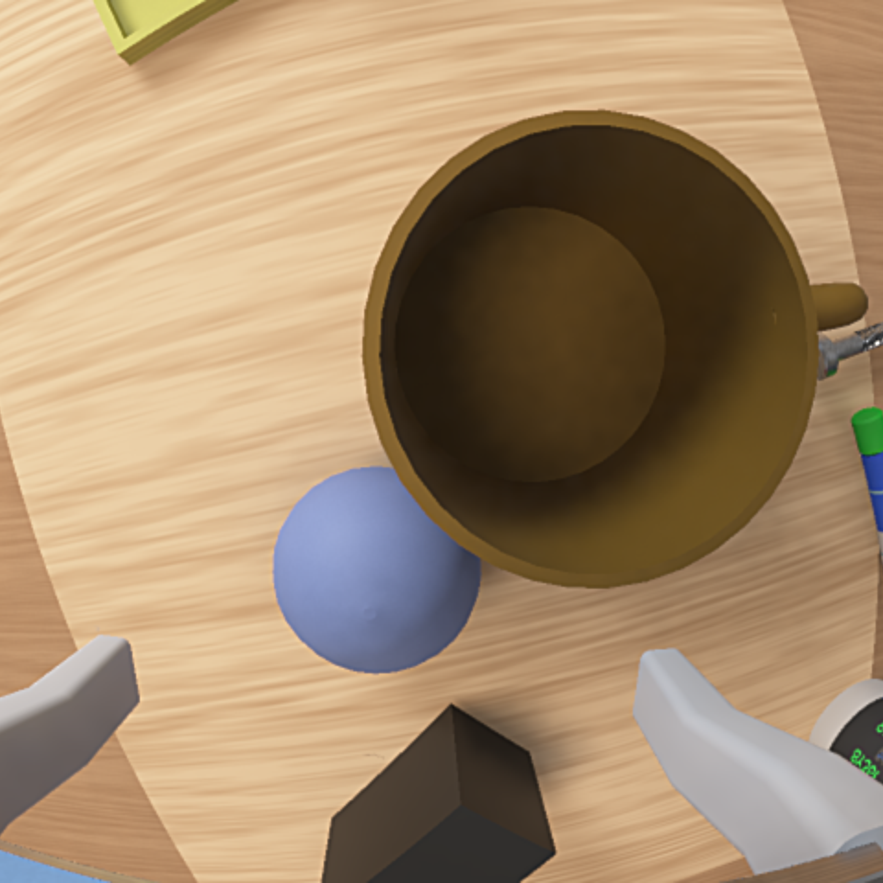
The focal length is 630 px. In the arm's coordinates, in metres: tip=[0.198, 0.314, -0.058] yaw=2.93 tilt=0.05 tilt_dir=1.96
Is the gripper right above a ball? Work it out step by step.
Ball: pixel (372, 574)
Where the gripper would land: (384, 631)
Error right in the picture ≈ -0.003 m
Error up in the picture ≈ 0.014 m
Picture right, in the arm's axes = (cos(yaw), sin(yaw)) = (cos(2.93), sin(2.93)) = (-0.978, 0.210)
Picture up, in the arm's axes = (-sin(yaw), cos(yaw)) = (-0.210, -0.978)
Move = error right × picture right + error up × picture up = -0.003 × (-0.978, 0.210) + 0.014 × (-0.210, -0.978) = (0.000, -0.014) m
Goal = tip + move = (0.198, 0.314) + (0.000, -0.014) = (0.198, 0.300) m
Length of the move = √(0.000² + (-0.014)²) = 0.014 m
Lined up (within 0.02 m)? 0.014 < 0.02, so yes
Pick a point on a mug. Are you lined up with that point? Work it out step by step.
Mug: pixel (593, 348)
Where the gripper would land: (384, 631)
Error right in the picture ≈ 0.060 m
Error up in the picture ≈ 0.065 m
Picture right, in the arm's axes = (cos(yaw), sin(yaw)) = (cos(2.93), sin(2.93)) = (-0.978, 0.210)
Picture up, in the arm's axes = (-sin(yaw), cos(yaw)) = (-0.210, -0.978)
Move = error right × picture right + error up × picture up = 0.060 × (-0.978, 0.210) + 0.065 × (-0.210, -0.978) = (-0.072, -0.051) m
Goal = tip + move = (0.198, 0.314) + (-0.072, -0.051) = (0.126, 0.263) m
Length of the move = √((-0.072)² + (-0.051)²) = 0.088 m
Lined up (within 0.02 m)? 0.088 ≥ 0.02, so no
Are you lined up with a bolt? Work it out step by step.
Bolt: pixel (854, 344)
Where the gripper would land: (384, 631)
Error right in the picture ≈ 0.155 m
Error up in the picture ≈ 0.071 m
Picture right, in the arm's axes = (cos(yaw), sin(yaw)) = (cos(2.93), sin(2.93)) = (-0.978, 0.210)
Picture up, in the arm's axes = (-sin(yaw), cos(yaw)) = (-0.210, -0.978)
Move = error right × picture right + error up × picture up = 0.155 × (-0.978, 0.210) + 0.071 × (-0.210, -0.978) = (-0.167, -0.037) m
Goal = tip + move = (0.198, 0.314) + (-0.167, -0.037) = (0.031, 0.277) m
Length of the move = √((-0.167)² + (-0.037)²) = 0.171 m
Lined up (within 0.02 m)? 0.171 ≥ 0.02, so no
